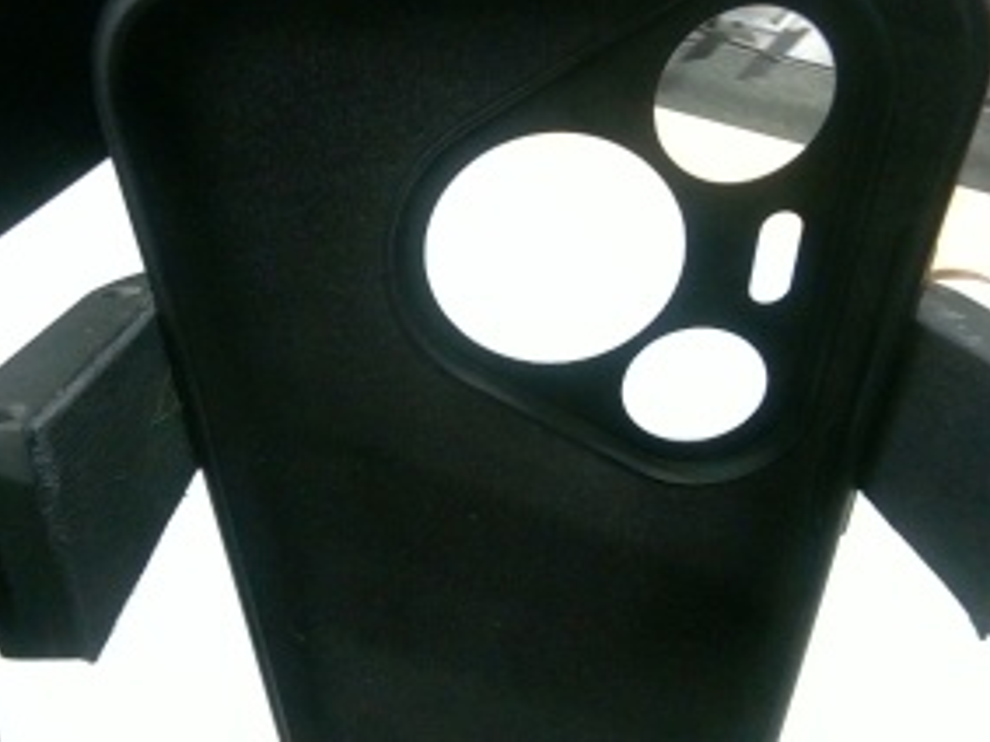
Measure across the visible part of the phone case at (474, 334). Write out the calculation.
True span ≈ 7.9 cm
Endpoints: (168, 341), (905, 325)
Span in pixels = √((905 - 168)² + (341 - 325)²) = 737 px
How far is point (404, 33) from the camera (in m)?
0.067
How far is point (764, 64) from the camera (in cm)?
156.2
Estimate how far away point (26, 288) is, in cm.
50.5
